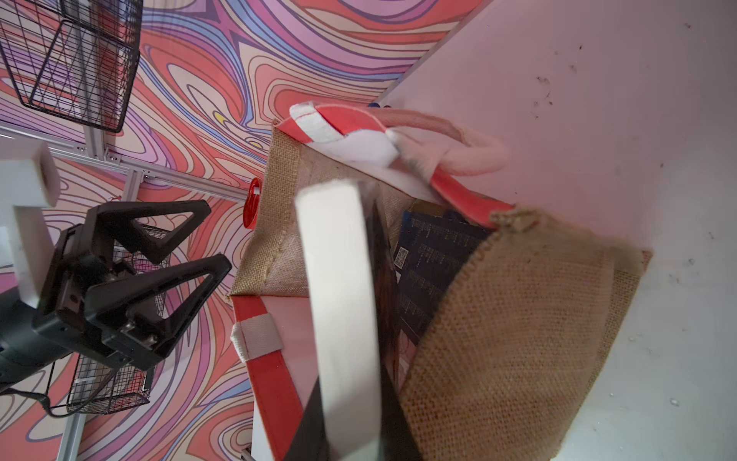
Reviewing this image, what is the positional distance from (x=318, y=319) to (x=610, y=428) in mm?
301

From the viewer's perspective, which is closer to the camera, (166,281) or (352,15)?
(166,281)

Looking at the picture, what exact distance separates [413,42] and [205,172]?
2.276 feet

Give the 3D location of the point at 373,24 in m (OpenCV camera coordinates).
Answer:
(0.030, -0.324, 0.434)

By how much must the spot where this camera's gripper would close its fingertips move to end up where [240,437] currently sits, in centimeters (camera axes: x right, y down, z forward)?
(-33.8, 51.4, 65.7)

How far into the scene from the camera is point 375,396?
6.5cm

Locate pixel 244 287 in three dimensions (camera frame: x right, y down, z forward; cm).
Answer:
(-12.0, 5.8, 27.9)

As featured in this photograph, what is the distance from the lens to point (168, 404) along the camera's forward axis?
67.3cm

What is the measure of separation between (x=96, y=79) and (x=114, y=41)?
85mm

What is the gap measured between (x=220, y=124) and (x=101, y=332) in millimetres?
573

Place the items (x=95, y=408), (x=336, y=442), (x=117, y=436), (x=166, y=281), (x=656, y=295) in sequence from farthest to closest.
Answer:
(x=117, y=436), (x=95, y=408), (x=656, y=295), (x=166, y=281), (x=336, y=442)

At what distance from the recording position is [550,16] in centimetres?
30.6

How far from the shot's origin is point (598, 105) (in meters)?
0.26

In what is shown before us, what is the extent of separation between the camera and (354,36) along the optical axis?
454 mm

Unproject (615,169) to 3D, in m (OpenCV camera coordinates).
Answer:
(0.241, -0.052, 0.238)

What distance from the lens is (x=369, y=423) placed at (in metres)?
0.06

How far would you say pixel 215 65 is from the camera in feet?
1.64

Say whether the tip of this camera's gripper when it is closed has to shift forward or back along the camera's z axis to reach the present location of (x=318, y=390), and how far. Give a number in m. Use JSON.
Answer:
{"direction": "back", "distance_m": 0.021}

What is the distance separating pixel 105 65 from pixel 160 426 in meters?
0.76

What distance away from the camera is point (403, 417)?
68 millimetres

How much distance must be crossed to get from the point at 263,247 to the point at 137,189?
698 mm

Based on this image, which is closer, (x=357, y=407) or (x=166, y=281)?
(x=357, y=407)

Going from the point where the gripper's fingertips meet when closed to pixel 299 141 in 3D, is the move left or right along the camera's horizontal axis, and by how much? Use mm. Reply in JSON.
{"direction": "left", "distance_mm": 57}

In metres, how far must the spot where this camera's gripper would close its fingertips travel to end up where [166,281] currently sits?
0.17

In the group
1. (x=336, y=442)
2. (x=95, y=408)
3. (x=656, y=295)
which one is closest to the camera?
(x=336, y=442)

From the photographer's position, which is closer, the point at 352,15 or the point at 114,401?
the point at 352,15

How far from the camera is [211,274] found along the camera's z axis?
8.23 inches
